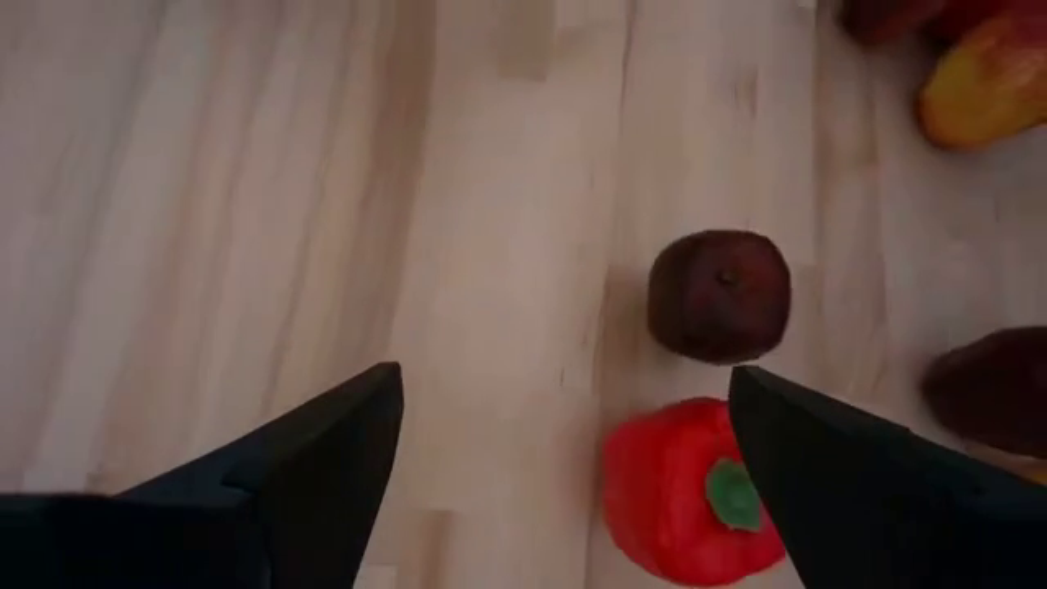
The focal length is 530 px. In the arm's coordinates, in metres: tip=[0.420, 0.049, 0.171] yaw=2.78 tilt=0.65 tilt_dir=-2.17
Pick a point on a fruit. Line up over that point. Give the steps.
Fruit: at (717, 285)
Where the gripper would land: (491, 427)
Gap right in the picture: about 0.090 m
Gap up in the picture: about 0.058 m
Picture right, in the arm's axes = (cos(yaw), sin(yaw)) = (cos(2.78), sin(2.78)) = (-0.935, 0.354)
Picture up, in the arm's axes = (-sin(yaw), cos(yaw)) = (-0.354, -0.935)
Move = gap right * picture right + gap up * picture up = 0.090 * (-0.935, 0.354) + 0.058 * (-0.354, -0.935) = (-0.105, -0.022) m
New position = tip + move = (0.420, 0.049) + (-0.105, -0.022) = (0.315, 0.027) m
Distance to move = sqrt((-0.105)^2 + (-0.022)^2) = 0.107 m
Lined up already (within 0.02 m)? 0.107 >= 0.02, so no
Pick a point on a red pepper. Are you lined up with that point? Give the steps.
Red pepper: at (684, 514)
Where the gripper would land: (491, 427)
Gap right in the picture: about 0.068 m
Gap up in the picture: about -0.036 m
Picture right, in the arm's axes = (cos(yaw), sin(yaw)) = (cos(2.78), sin(2.78)) = (-0.935, 0.354)
Picture up, in the arm's axes = (-sin(yaw), cos(yaw)) = (-0.354, -0.935)
Move = gap right * picture right + gap up * picture up = 0.068 * (-0.935, 0.354) + (-0.036) * (-0.354, -0.935) = (-0.051, 0.058) m
New position = tip + move = (0.420, 0.049) + (-0.051, 0.058) = (0.369, 0.107) m
Distance to move = sqrt((-0.051)^2 + 0.058^2) = 0.077 m
Lined up (within 0.02 m)? 0.077 >= 0.02, so no
